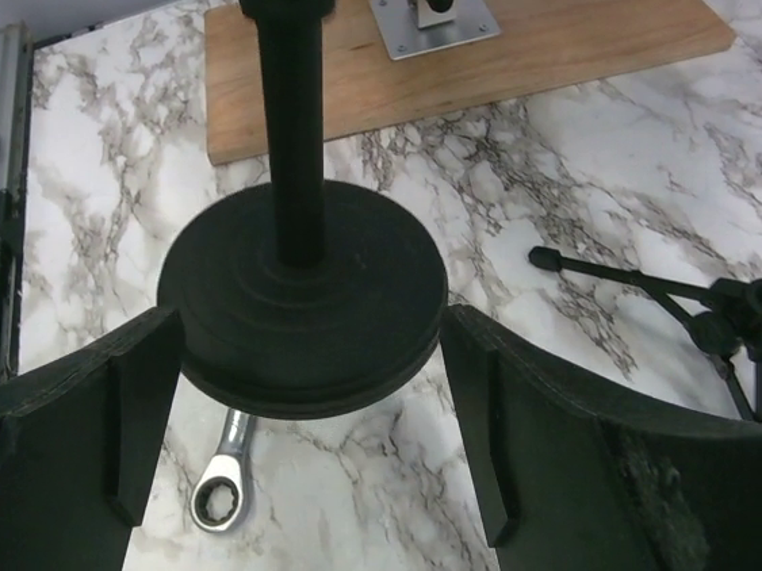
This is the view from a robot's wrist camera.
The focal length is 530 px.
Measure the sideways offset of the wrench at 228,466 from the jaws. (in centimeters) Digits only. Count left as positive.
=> +5
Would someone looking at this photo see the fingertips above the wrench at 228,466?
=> yes
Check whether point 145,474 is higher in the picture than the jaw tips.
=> no
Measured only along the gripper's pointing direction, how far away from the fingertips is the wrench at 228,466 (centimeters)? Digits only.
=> 2
